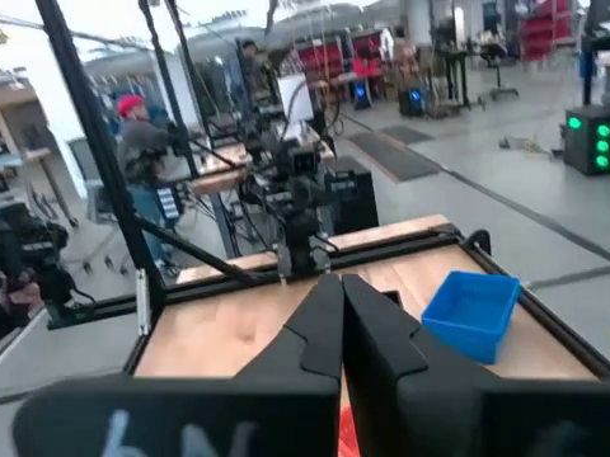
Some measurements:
Query: how far away is the point at x=281, y=339 from the camera in this shot
Answer in inches. No need to be exact. Don't use digits.
Result: three inches
Query: Tell me how much more distant the point at x=99, y=71 is than the point at x=162, y=401. Answer in inches. No need to be exact. Don't use digits.
Result: one hundred fifty-one inches
Query: distance camera the point at x=61, y=326
Answer in inches. No need to be exact. Don't use digits.
Result: forty inches
Query: The point at x=520, y=84 and the point at x=601, y=36: which one is nearer to the camera?
Result: the point at x=601, y=36
Query: what is distance of the point at x=281, y=290 to the camera
Answer in inches. No need to be exact. Don't use digits.
Result: thirty-eight inches
